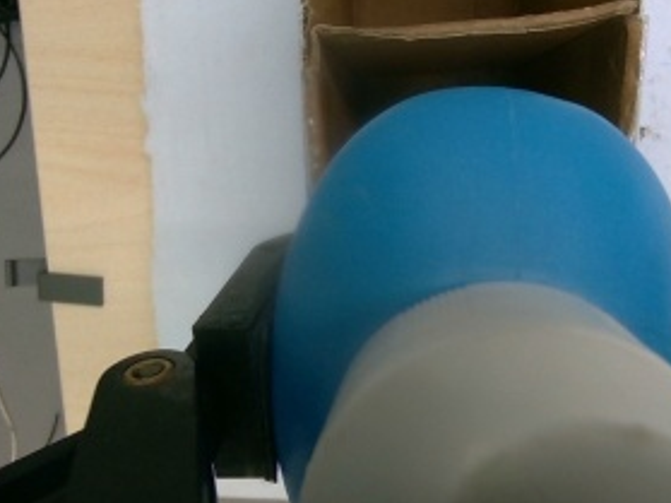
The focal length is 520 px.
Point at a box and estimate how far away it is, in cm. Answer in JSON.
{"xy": [460, 39], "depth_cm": 16.9}
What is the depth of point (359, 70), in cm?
25.7
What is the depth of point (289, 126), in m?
0.325
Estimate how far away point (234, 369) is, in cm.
8.7
